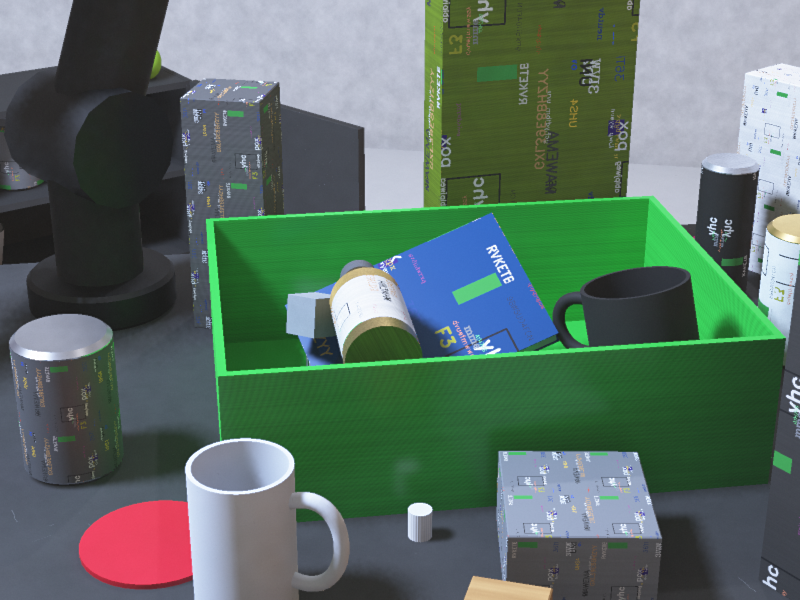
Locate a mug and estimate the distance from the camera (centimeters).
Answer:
(253, 524), 85.0 centimeters

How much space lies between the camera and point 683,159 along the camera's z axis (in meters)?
4.477

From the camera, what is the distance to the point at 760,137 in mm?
1365

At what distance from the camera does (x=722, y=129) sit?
4.415 m

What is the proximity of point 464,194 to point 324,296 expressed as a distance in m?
0.284

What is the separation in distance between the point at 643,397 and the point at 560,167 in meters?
0.415

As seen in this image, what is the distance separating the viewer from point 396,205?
415.8 cm

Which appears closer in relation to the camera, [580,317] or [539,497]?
[539,497]

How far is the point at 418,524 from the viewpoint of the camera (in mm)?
971

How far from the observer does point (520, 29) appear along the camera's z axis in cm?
129.7

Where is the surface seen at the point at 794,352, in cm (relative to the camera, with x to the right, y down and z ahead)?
(24.1, 3.2, 86.2)

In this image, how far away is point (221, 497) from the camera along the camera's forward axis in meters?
0.841

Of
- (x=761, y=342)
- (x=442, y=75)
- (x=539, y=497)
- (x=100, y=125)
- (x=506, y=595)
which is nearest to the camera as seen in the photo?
(x=506, y=595)

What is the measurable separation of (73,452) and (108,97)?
1.114 feet

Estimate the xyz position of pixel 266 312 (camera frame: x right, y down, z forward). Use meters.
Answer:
(-0.119, 0.011, 1.252)

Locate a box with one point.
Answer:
(578, 524)

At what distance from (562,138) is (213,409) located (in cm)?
44.2

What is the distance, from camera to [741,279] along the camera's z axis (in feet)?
4.405

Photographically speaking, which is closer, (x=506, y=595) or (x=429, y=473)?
(x=506, y=595)
